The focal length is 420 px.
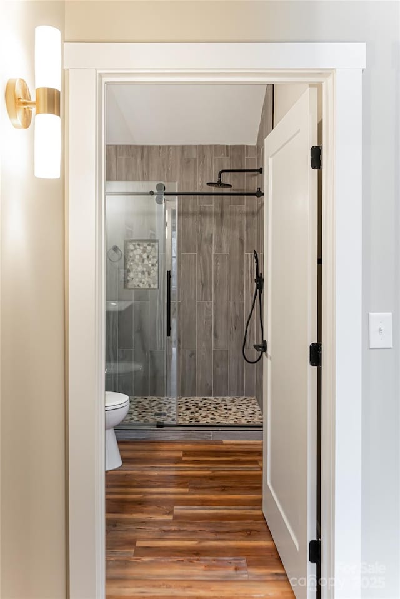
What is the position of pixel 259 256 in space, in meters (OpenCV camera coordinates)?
(0.58, -0.42, 4.12)

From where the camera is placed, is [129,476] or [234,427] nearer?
[129,476]

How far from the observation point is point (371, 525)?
1440 millimetres

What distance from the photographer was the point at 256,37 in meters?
1.41

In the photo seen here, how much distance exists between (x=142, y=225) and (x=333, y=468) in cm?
242

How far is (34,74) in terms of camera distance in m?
1.22

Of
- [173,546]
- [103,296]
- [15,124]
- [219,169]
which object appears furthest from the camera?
[219,169]

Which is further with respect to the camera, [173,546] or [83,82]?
[173,546]

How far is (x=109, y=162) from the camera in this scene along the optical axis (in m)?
4.29

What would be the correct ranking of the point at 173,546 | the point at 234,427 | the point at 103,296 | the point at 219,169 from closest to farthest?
the point at 103,296
the point at 173,546
the point at 234,427
the point at 219,169

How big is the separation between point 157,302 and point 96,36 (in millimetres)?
2205

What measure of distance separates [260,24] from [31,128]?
837 millimetres

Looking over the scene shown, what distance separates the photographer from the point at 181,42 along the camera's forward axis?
1.41 metres

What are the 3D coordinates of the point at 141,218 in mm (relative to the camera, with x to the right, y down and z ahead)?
(-464, -642, 3348)

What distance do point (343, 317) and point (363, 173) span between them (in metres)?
0.49

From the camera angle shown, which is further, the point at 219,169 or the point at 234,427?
the point at 219,169

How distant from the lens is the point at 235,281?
4.32 metres

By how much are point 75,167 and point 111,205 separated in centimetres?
195

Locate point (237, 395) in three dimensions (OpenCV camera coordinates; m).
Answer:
(0.38, 0.99, 4.36)

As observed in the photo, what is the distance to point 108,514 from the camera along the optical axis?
2289mm

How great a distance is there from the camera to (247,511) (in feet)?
7.62

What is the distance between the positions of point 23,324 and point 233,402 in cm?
324

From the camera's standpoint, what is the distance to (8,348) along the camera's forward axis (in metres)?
1.07
